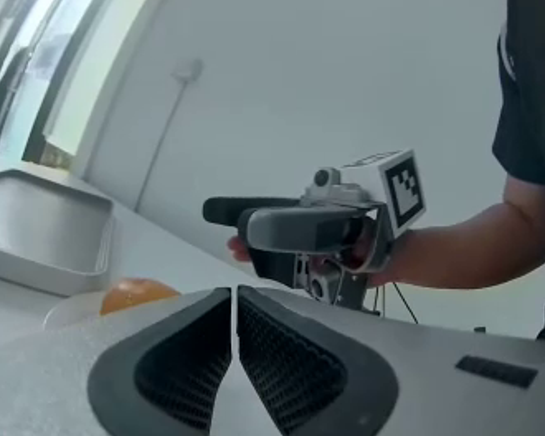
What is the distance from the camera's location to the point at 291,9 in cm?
67.6

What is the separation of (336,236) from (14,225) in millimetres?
414

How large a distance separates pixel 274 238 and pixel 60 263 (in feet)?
0.920

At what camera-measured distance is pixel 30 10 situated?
4.280 feet

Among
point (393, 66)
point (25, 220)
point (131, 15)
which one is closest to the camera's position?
point (25, 220)

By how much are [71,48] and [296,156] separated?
1.879 metres

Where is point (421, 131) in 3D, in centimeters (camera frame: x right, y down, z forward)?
(42.4, -22.1, 63.7)

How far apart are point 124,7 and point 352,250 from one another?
82.74 inches

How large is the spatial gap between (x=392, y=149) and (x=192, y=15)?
872 millimetres

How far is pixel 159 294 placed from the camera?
0.695ft

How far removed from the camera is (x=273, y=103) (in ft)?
2.300

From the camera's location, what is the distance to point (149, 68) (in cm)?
76.1

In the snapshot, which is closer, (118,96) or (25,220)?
(25,220)

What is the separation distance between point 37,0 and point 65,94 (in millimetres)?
1837

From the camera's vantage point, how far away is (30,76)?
127.9cm

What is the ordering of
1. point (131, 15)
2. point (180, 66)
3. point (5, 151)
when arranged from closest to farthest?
point (180, 66)
point (131, 15)
point (5, 151)

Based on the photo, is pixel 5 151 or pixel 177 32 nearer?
pixel 177 32

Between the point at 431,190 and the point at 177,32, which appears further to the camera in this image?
the point at 177,32

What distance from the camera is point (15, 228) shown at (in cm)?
24.3

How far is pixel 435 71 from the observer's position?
61.8 cm

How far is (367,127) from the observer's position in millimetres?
661

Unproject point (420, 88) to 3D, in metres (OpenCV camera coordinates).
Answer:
(0.446, -0.350, 0.630)

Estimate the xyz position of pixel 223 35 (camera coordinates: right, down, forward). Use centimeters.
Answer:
(-15.2, -64.1, 71.5)
